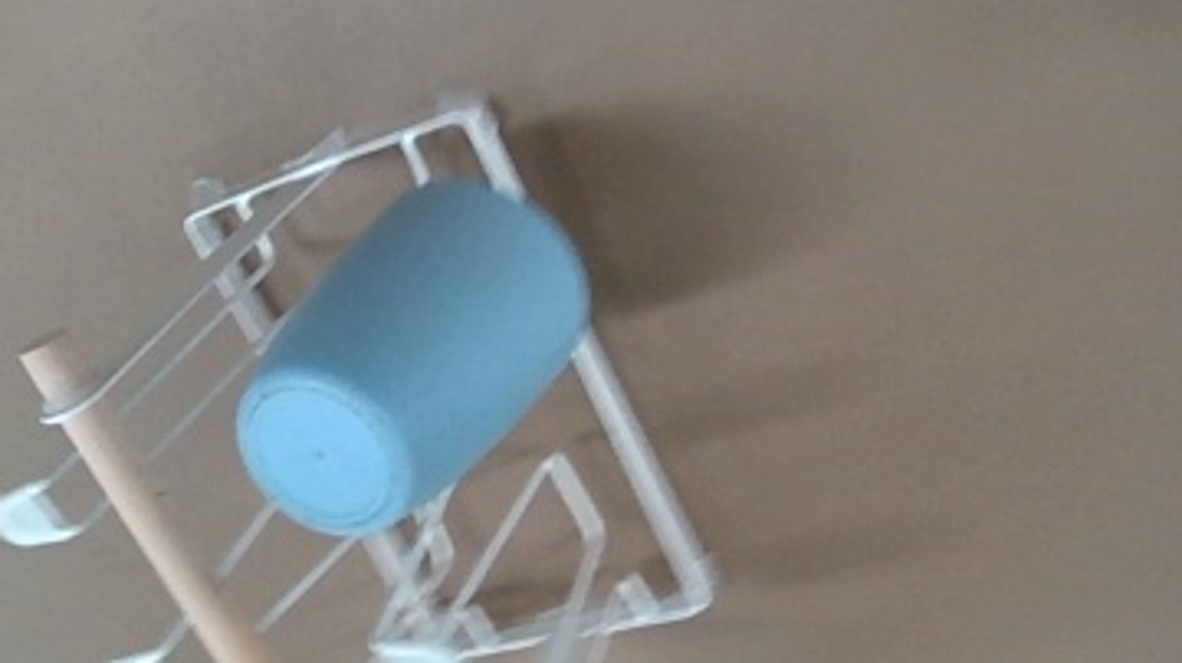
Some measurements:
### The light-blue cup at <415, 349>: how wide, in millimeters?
Best guess: 67 millimeters.

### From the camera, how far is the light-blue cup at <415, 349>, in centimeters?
About 33.5 centimeters from the camera.

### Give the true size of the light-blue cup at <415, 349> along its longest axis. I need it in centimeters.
around 11.9 centimeters

